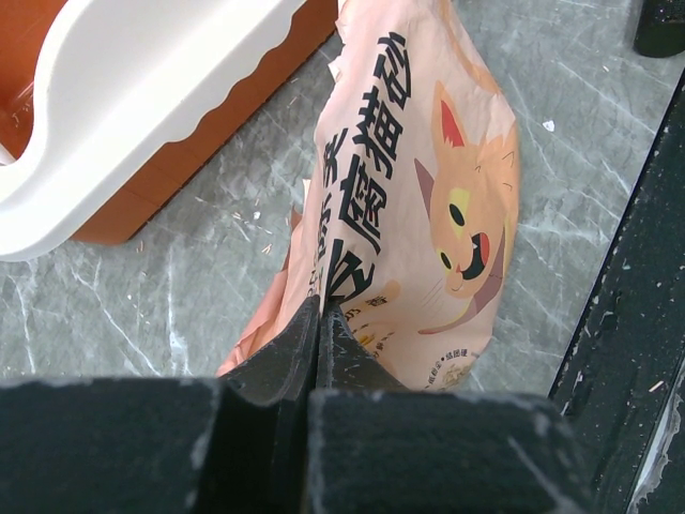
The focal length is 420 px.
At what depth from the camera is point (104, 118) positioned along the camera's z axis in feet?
0.817

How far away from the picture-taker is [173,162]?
0.320 meters

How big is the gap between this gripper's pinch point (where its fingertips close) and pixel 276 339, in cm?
4.7

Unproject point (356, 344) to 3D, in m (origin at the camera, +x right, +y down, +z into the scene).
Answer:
(0.004, 0.021, 0.102)

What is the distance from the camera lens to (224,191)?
0.361 meters

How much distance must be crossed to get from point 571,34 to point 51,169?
397 millimetres

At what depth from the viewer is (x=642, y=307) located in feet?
0.925

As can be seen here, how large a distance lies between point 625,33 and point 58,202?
0.435 metres

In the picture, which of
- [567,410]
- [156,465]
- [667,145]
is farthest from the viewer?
[667,145]

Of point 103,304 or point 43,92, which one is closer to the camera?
point 43,92

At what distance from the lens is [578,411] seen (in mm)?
274

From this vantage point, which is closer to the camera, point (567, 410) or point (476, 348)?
point (476, 348)

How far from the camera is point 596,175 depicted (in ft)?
1.018

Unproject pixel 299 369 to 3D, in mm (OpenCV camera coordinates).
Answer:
(-9, 22, 85)

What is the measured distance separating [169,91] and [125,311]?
0.189 metres

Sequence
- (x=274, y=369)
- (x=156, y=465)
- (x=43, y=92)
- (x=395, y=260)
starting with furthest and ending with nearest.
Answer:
(x=43, y=92), (x=395, y=260), (x=274, y=369), (x=156, y=465)

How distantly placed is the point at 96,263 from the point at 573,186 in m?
0.396

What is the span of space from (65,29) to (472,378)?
0.317m

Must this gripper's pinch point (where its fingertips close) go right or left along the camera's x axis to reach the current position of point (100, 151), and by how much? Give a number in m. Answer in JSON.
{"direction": "left", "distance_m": 0.142}

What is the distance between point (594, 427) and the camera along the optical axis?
0.270m

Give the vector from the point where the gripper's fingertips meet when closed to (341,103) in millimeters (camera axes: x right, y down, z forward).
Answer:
(6, -78, 12)

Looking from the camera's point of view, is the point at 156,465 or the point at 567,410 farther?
the point at 567,410

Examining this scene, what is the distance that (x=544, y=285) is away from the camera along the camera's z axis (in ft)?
0.977

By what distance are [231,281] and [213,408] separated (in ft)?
1.031

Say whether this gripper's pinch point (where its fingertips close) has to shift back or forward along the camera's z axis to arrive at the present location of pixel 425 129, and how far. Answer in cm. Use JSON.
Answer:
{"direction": "forward", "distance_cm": 2.7}

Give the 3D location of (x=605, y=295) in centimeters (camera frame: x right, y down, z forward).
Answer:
(18.4, 2.4, 28.9)

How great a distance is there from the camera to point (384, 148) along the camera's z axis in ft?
0.512
